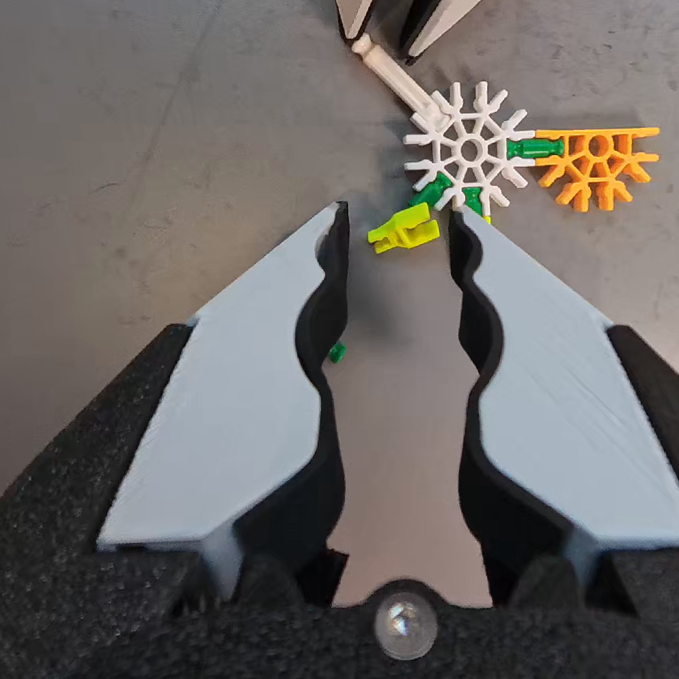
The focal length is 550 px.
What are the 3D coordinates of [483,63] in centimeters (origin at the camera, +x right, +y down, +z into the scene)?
(4.2, -8.0, 14.6)

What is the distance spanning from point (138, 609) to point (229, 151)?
4.75 inches

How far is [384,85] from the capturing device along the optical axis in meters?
0.15

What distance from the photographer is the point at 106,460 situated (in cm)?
7.8

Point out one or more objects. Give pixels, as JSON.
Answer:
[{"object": "small green rod", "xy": [336, 352]}]

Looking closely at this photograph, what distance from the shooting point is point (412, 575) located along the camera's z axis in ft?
0.62

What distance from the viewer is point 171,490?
74 millimetres

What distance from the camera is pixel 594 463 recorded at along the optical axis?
7.1 cm

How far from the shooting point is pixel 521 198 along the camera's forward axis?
15.6cm

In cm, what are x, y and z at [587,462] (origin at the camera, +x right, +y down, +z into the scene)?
(3.3, 1.6, 7.1)

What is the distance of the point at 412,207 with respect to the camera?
0.15m

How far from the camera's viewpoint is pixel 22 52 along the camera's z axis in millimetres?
147
